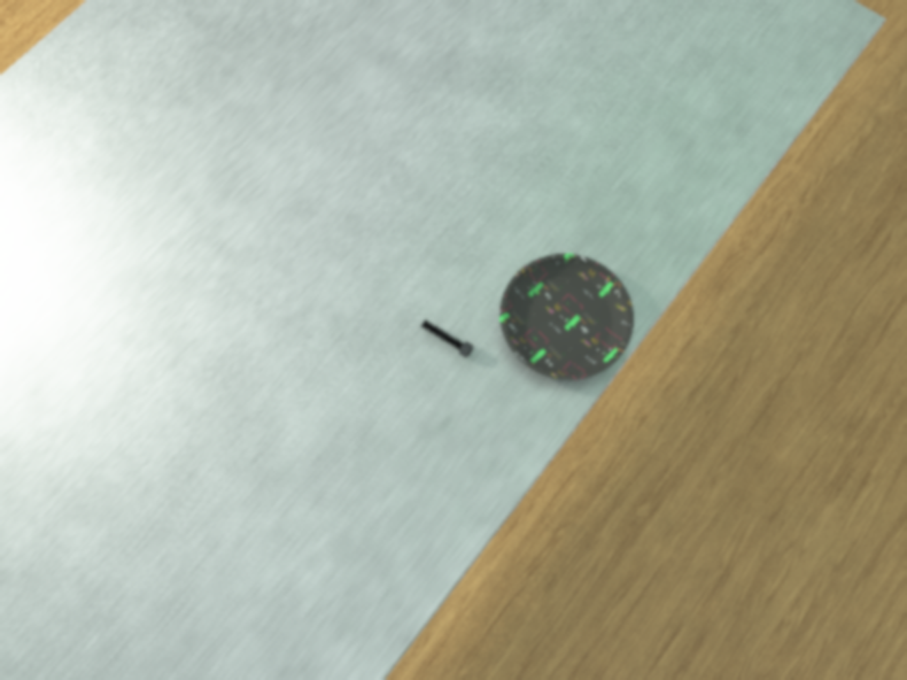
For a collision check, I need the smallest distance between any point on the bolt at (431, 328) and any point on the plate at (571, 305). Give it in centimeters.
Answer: 3 centimetres
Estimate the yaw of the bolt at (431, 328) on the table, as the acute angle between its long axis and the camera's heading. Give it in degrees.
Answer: 55 deg
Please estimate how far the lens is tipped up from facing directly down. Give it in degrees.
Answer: 18 deg
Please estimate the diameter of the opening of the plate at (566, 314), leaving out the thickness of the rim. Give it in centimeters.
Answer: 13 centimetres
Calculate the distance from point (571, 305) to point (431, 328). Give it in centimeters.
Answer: 14 centimetres
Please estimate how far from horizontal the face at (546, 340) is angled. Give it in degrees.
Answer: 0 deg
